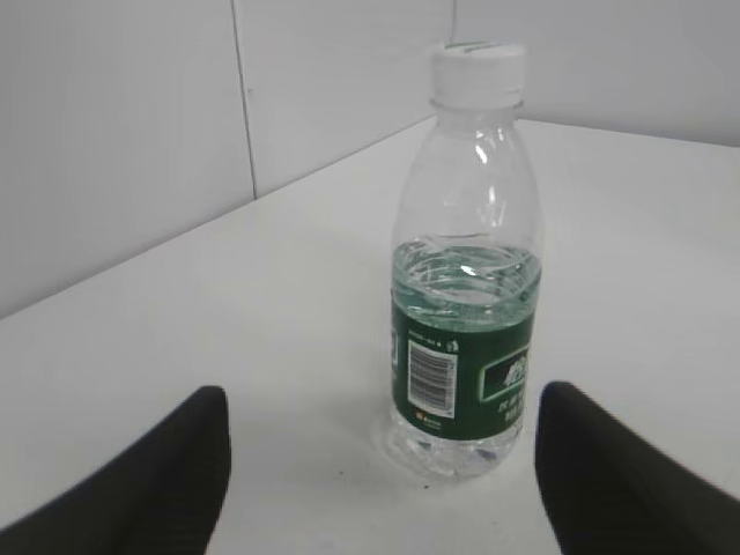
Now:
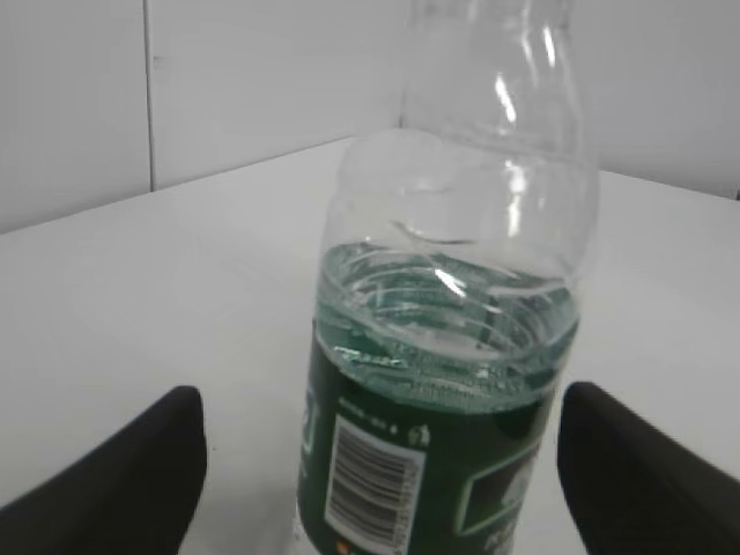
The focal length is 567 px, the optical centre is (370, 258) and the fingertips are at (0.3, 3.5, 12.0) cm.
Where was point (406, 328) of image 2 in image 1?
[443, 291]
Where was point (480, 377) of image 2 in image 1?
[486, 313]
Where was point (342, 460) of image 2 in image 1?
[414, 364]
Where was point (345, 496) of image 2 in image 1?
[418, 384]
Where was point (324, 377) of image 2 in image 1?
[400, 320]
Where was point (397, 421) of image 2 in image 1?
[440, 339]
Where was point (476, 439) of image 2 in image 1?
[485, 346]
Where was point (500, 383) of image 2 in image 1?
[497, 315]
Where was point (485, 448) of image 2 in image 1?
[490, 350]
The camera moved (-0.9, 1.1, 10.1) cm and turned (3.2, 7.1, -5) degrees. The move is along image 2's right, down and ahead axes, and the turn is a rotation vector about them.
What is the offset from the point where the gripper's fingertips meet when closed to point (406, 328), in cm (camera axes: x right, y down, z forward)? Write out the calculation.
In image 1: (443, 291)
Lens distortion: small
Without the rotation = (443, 291) rotated by (-3.2, -7.1, 5) degrees = (368, 326)
Parallax in x = 368 - 406 = -38 px
Pixels from centre = 368 - 370 = -2 px
Depth = (focal length · move right - pixels from centre · move ahead) / parallax = (567 · (-0.9) - (-2) · 10.1) / (-38) = (-510.3 - (-20.2)) / (-38) = -490.1 / (-38) = 12.9 cm
Right of the camera = (x - centre x) · depth / focal length = (406 - 370) · 12.9 / 567 = 0.8 cm
Down from the camera = (y - centre y) · depth / focal length = (328 - 258) · 12.9 / 567 = 1.6 cm
Offset = (right, down, depth) - fingertips = (0.8, 1.6, 12.9) - (0.3, 3.5, 12.0) = (0.5, -1.9, 0.9) cm
Is that point where the fingertips would close? no
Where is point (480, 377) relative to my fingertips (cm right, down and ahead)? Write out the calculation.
In image 1: (486, 313)
Lens distortion: small
Without the rotation = (486, 313) rotated by (-3.2, -7.1, 5) degrees = (408, 351)
Parallax in x = 408 - 480 = -72 px
Pixels from centre = 408 - 370 = 38 px
Depth = (focal length · move right - pixels from centre · move ahead) / parallax = (567 · (-0.9) - 38 · 10.1) / (-72) = (-510.3 - 383.8) / (-72) = -894.1 / (-72) = 12.4 cm
Right of the camera = (x - centre x) · depth / focal length = (480 - 370) · 12.4 / 567 = 2.4 cm
Down from the camera = (y - centre y) · depth / focal length = (377 - 258) · 12.4 / 567 = 2.6 cm
Offset = (right, down, depth) - fingertips = (2.4, 2.6, 12.4) - (0.3, 3.5, 12.0) = (2.1, -0.9, 0.4) cm
Is that point where the fingertips would close? maybe
